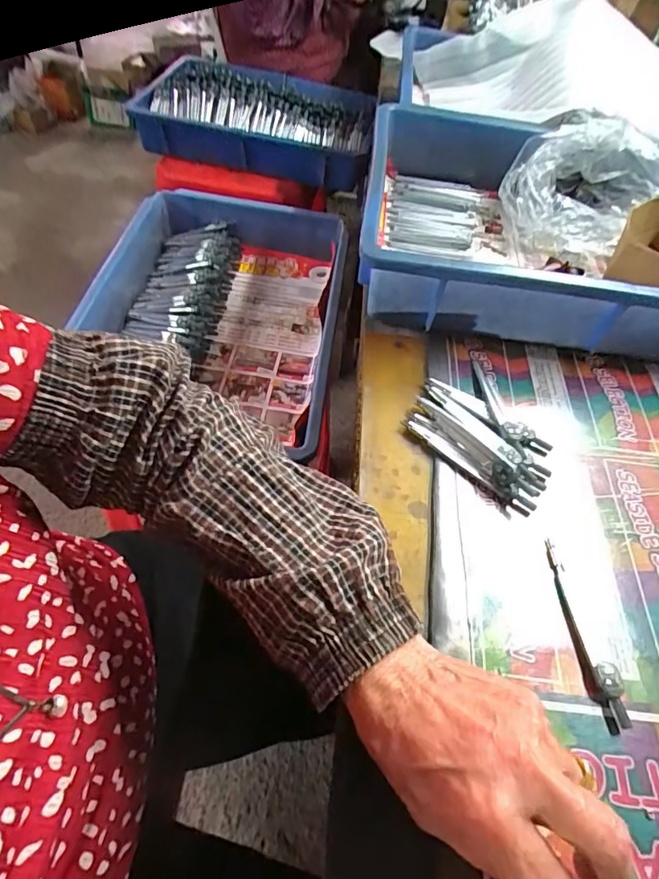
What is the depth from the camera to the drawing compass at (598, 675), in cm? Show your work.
Edge pixels: (546, 552), (631, 725)
True size across the view ≈ 11.9 cm
Size in pixels = √((631 − 546)² + (725 − 552)²) = 193 px
Focal length ≈ 490 px
Distance = focal length × true size ÷ size in pixels = 490 × 11.9 ÷ 193 = 30.2 cm
